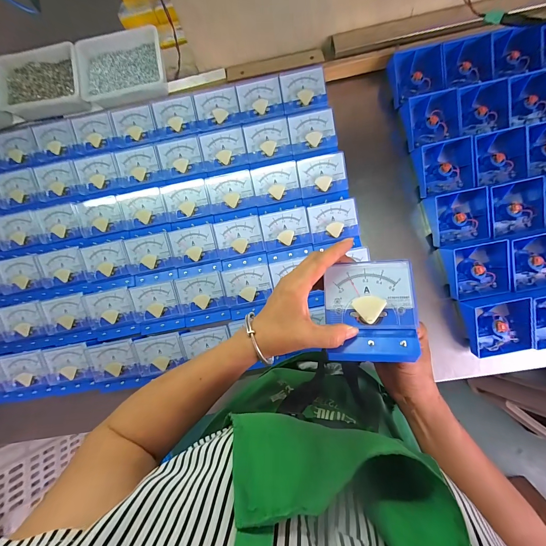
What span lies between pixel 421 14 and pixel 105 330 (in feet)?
2.828

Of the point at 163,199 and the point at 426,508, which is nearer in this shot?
the point at 426,508

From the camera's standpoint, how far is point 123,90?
532 millimetres

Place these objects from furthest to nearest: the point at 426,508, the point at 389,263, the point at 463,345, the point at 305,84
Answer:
the point at 305,84
the point at 463,345
the point at 389,263
the point at 426,508

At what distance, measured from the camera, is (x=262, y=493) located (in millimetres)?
165

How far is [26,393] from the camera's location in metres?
0.508

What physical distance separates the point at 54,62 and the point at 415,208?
813 mm

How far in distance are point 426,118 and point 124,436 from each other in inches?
27.21

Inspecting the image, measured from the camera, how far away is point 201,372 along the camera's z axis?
0.932 ft

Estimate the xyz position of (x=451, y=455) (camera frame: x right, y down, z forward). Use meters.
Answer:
(0.191, 0.195, 0.283)

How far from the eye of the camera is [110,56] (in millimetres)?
543

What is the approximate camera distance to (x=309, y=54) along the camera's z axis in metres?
0.540

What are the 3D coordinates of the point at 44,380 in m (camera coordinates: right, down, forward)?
(-0.435, 0.205, 0.503)

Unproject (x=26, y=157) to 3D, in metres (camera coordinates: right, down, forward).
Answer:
(-0.533, -0.249, 0.572)

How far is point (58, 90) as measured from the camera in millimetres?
549

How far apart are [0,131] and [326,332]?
0.802 meters

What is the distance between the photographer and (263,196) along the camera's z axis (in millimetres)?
514

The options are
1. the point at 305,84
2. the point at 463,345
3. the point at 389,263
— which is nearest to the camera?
the point at 389,263

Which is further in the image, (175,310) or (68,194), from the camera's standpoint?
(68,194)

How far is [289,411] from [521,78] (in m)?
0.707

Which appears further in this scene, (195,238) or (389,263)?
(195,238)

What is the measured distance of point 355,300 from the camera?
10.75 inches

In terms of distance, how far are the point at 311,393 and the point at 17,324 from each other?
1.851ft
